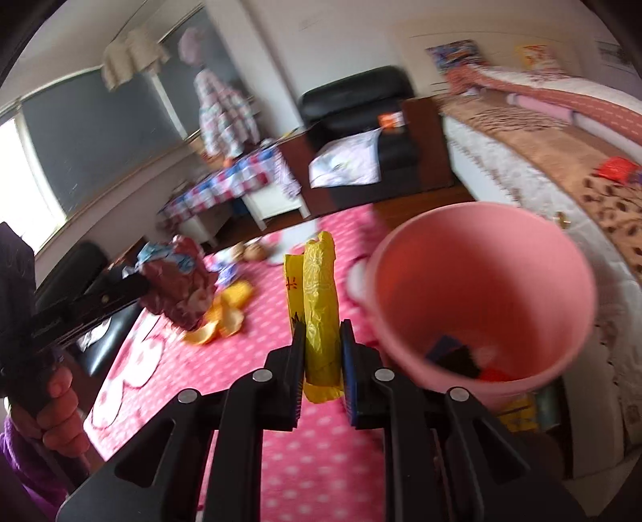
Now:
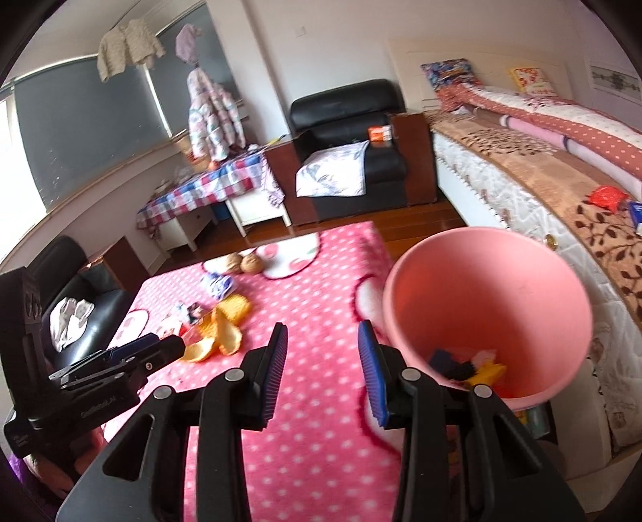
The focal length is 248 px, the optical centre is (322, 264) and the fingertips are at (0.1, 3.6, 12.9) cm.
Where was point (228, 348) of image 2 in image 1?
[230, 330]
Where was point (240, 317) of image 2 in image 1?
[242, 301]
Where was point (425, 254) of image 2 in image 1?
[416, 232]
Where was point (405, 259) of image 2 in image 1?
[393, 238]
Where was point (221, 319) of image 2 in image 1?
[225, 304]
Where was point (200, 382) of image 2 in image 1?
[203, 363]
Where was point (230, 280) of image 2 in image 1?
[235, 269]
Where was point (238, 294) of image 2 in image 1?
[241, 281]
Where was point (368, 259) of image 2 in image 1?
[364, 241]
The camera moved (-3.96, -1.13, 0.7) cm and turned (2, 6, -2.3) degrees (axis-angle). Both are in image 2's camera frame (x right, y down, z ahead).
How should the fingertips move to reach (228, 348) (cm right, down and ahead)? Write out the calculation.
Match in image 1: (230, 330)
Lens distortion: small
With the camera's turn undone = (230, 330) rotated by (-2, -6, 2.3) degrees = (195, 338)
Disparity in x = 195 − 228 = -33 px
Pixels from centre = 195 − 322 = -127 px
Depth = (focal length × move right − pixels from centre × move ahead) ÷ disparity = (248 × (-3.96) − (-127) × 0.7) ÷ (-33) = (-982.08 − (-88.9)) ÷ (-33) = -893.18 ÷ (-33) = 27.1 cm
Right of the camera ≈ -11.2 cm
Down from the camera ≈ 10.1 cm
Offset = (right, down, depth) − fingertips = (-11.2, 10.1, 27.1) − (0.1, 3.6, 12.9) = (-11.3, 6.5, 14.2) cm
Between the fingers? no
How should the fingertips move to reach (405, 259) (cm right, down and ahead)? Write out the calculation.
Match in image 1: (393, 238)
Lens distortion: small
With the camera's turn undone = (393, 238) rotated by (-2, -6, 2.3) degrees = (366, 250)
Disparity in x = 366 − 405 = -39 px
Pixels from centre = 366 − 322 = 44 px
Depth = (focal length × move right − pixels from centre × move ahead) ÷ disparity = (248 × (-3.96) − 44 × 0.7) ÷ (-39) = (-982.08 − 30.8) ÷ (-39) = -1012.88 ÷ (-39) = 26.0 cm
Right of the camera ≈ 9.1 cm
Down from the camera ≈ -0.6 cm
Offset = (right, down, depth) − fingertips = (9.1, -0.6, 26.0) − (0.1, 3.6, 12.9) = (9.0, -4.2, 13.1) cm
Between the fingers? no
